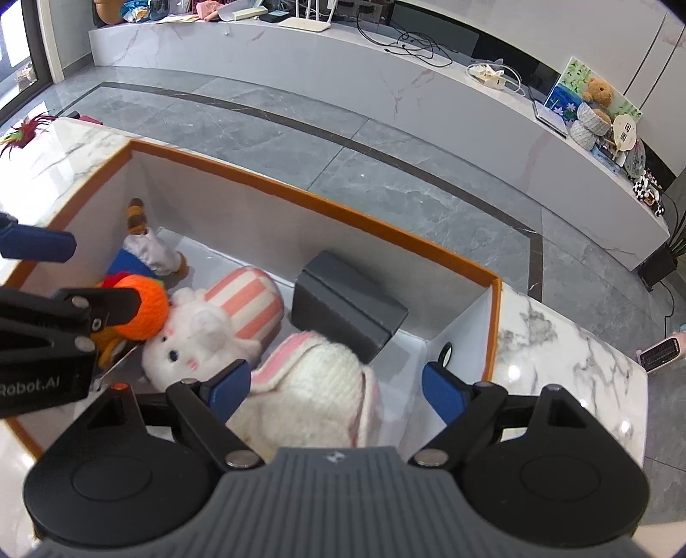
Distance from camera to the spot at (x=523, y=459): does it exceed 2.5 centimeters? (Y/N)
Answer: Y.
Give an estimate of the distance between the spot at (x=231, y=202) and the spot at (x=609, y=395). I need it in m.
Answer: I get 0.474 meters.
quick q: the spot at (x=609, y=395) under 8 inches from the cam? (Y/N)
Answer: N.
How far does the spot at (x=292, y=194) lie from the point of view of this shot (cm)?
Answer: Maybe 19.5 centimeters.
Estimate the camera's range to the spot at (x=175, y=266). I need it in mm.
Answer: I'd estimate 232 millimeters.
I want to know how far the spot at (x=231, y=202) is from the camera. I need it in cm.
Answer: It's roughly 21.8 centimeters from the lens.
